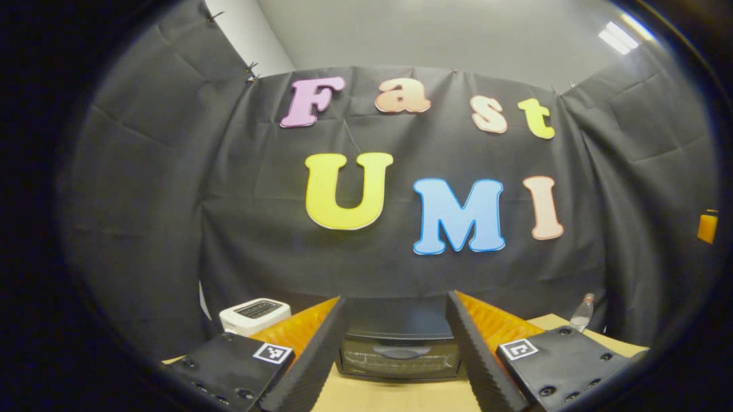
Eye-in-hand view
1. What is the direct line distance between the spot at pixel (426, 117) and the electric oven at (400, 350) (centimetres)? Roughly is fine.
I'd say 98cm.
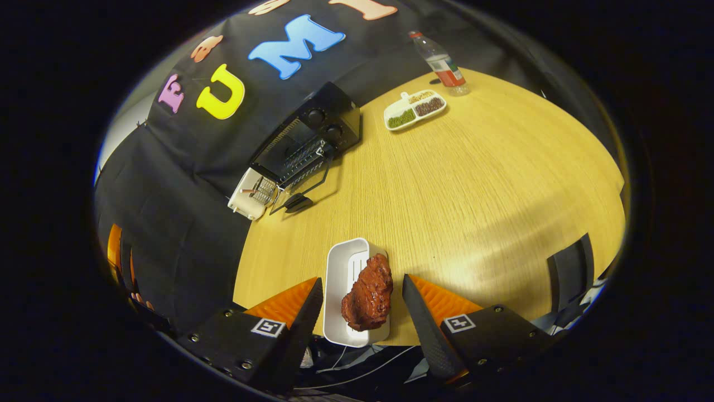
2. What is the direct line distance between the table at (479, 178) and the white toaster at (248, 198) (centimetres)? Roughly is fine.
I'd say 74cm.
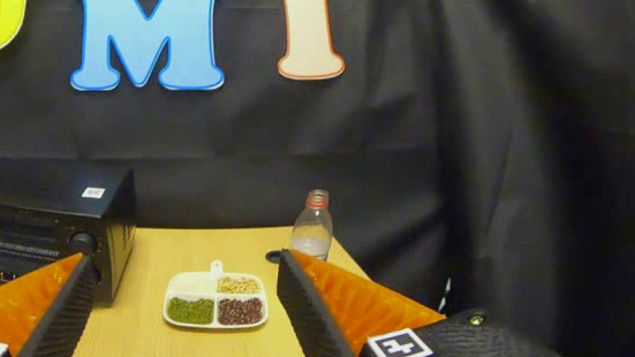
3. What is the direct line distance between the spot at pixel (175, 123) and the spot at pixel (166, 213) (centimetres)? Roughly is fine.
I'd say 23cm.
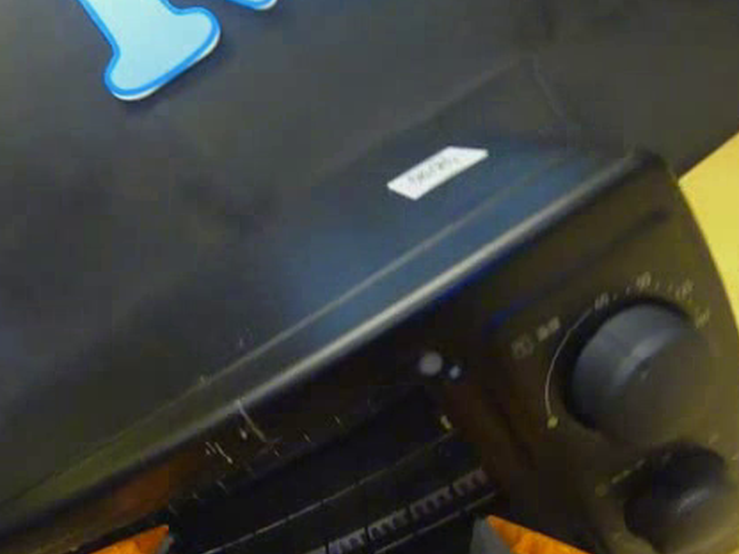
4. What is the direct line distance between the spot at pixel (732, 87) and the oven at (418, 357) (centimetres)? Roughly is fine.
I'd say 54cm.
